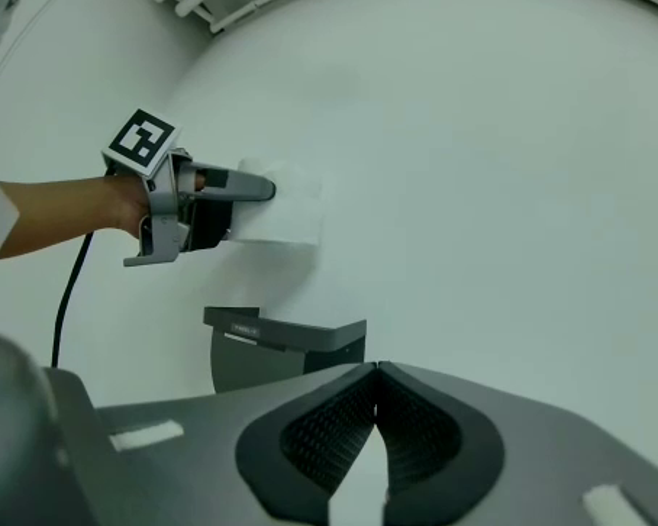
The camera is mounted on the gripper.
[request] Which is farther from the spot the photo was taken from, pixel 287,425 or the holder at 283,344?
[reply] It's the holder at 283,344.
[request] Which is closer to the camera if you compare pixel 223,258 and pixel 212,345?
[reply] Going with pixel 212,345.
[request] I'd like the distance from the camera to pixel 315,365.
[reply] It's about 23.2 cm away.
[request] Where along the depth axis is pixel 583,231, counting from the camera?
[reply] It's 17.8 cm away.
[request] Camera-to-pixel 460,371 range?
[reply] Pixel 460,371 sits about 24.1 cm away.
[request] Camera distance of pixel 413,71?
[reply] Looks like 33.4 cm.
